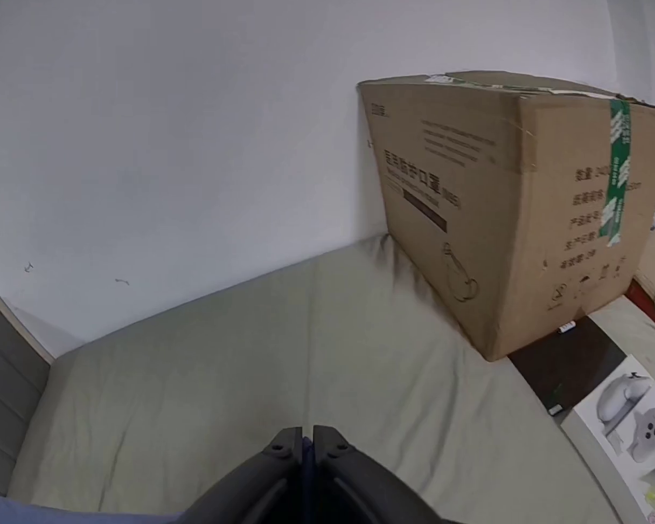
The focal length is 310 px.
The z-distance from the camera to pixel [301, 111] is 80.9 centimetres.
Pixel [152, 237] is at a depth of 86.5 centimetres.
In this image, the depth of pixel [175, 161] is roughly 78.4 centimetres.
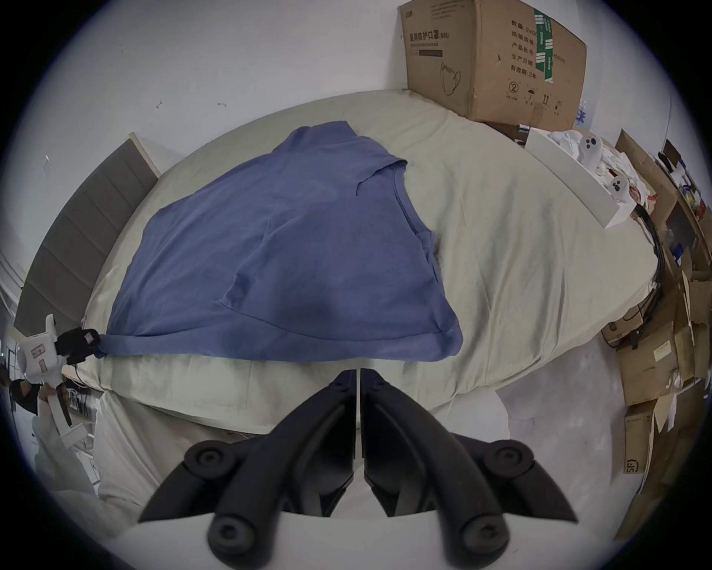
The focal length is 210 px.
The z-distance from the camera to pixel [224, 298] is 22.0 centimetres.
Pixel [517, 313] is at a depth of 16.7 centimetres.
In this image, the depth of pixel [326, 201] is roughly 27.8 centimetres.
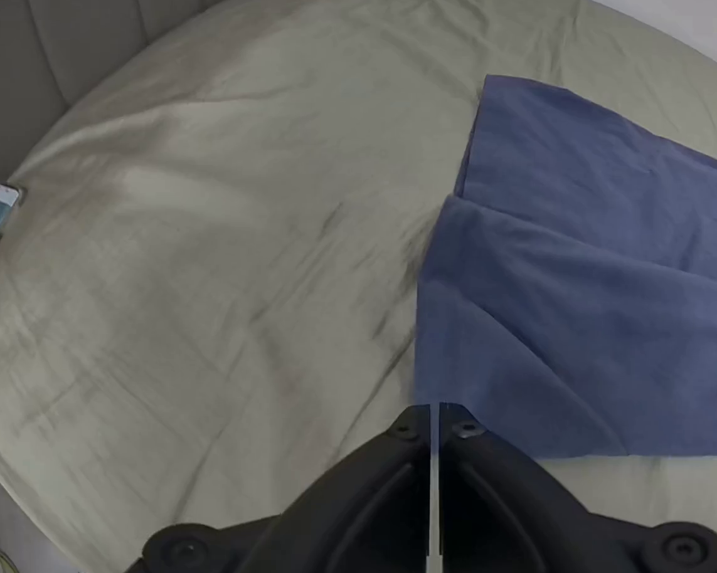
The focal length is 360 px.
The z-distance from the camera to pixel [408, 249] is 21.0 centimetres.
Pixel [528, 114] is at a depth of 27.4 centimetres.
In this image, the depth of pixel [468, 486] is roughly 7.4 centimetres.
